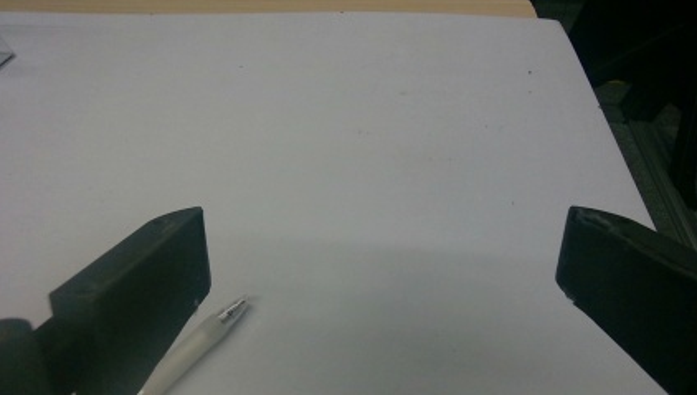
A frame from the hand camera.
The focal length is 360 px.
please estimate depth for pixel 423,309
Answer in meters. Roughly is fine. ~0.17 meters
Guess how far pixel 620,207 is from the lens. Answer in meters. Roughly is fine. ~0.20 meters
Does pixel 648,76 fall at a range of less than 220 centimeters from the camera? Yes
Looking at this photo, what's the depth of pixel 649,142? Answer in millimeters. ~1008 millimeters
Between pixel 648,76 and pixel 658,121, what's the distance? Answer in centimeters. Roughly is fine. ~16 centimeters
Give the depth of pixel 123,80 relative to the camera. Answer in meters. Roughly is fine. ~0.30 meters
